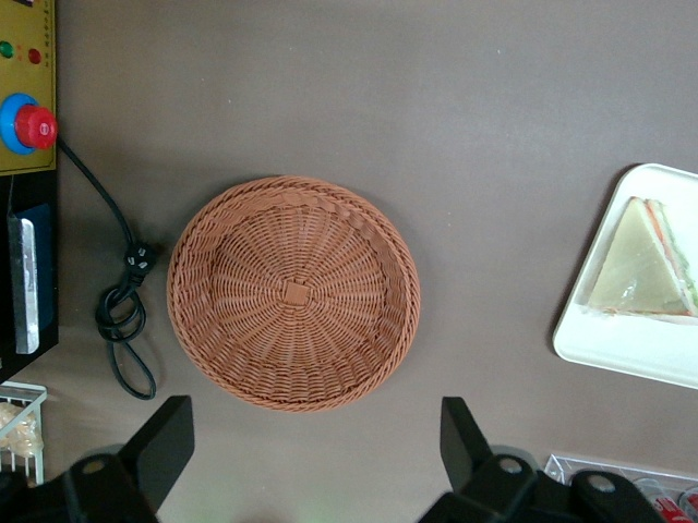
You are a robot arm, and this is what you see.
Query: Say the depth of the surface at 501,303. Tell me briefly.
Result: Estimated at 55.1 centimeters.
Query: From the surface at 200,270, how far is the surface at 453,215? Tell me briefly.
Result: 31.2 centimeters
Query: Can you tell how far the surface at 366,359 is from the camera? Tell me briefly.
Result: 54.0 centimeters or so.
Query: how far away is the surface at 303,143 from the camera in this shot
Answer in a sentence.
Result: That's 48.8 centimeters.
